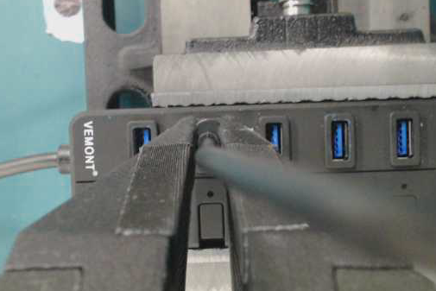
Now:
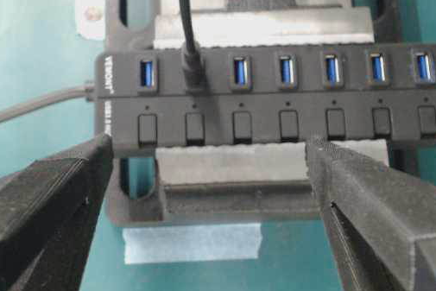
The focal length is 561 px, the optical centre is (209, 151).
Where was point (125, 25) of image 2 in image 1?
[112, 26]
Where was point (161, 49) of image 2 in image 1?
[162, 107]
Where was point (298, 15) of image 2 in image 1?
[359, 53]
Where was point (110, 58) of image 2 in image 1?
[90, 123]
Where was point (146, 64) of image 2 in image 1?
[142, 130]
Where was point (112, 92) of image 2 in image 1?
[95, 174]
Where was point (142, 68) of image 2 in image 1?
[137, 136]
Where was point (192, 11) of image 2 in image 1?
[206, 46]
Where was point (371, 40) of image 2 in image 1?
out of view
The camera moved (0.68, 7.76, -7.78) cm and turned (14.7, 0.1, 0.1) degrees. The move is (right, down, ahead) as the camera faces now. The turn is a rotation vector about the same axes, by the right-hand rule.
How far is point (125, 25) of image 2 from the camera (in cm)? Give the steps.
Match in image 1: (112, 26)
Lens distortion: small
Corrected for the turn = (112, 26) rotated by (-14.7, -0.1, -0.1) degrees = (113, 172)
Shift in y = 172 - 25 = 147 px
Pixels from centre = 172 - 151 = 21 px
Depth = (focal length * move down - pixels from centre * move ahead) / shift = (561 * 7.76 - 21 * (-7.78)) / 147 = (4353.36 - (-163.38)) / 147 = 4516.74 / 147 = 30.7 cm
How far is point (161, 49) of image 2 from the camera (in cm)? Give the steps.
Match in image 1: (162, 107)
Lens distortion: small
Corrected for the turn = (162, 107) rotated by (-14.7, -0.1, -0.1) degrees = (160, 252)
Shift in y = 252 - 49 = 203 px
Pixels from centre = 252 - 151 = 101 px
Depth = (focal length * move down - pixels from centre * move ahead) / shift = (561 * 7.76 - 101 * (-7.78)) / 203 = (4353.36 - (-785.78)) / 203 = 5139.14 / 203 = 25.3 cm
